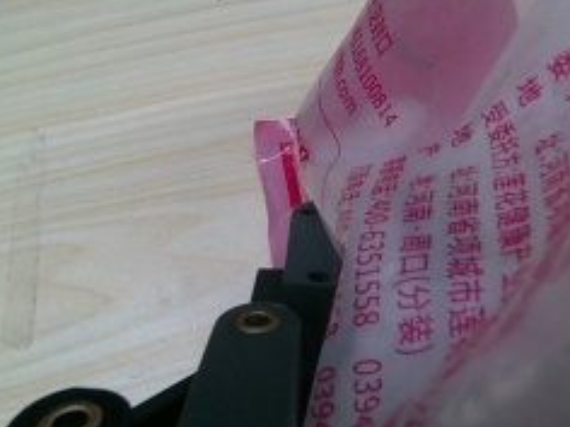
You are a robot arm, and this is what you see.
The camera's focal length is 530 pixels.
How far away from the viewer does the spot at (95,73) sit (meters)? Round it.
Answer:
0.22 meters.
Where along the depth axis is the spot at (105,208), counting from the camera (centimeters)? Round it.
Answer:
18 centimeters.
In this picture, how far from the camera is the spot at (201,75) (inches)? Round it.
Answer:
8 inches.
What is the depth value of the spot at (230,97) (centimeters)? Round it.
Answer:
20 centimeters.
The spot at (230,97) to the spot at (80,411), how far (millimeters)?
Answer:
155 millimeters.
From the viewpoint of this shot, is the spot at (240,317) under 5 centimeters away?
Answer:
No.
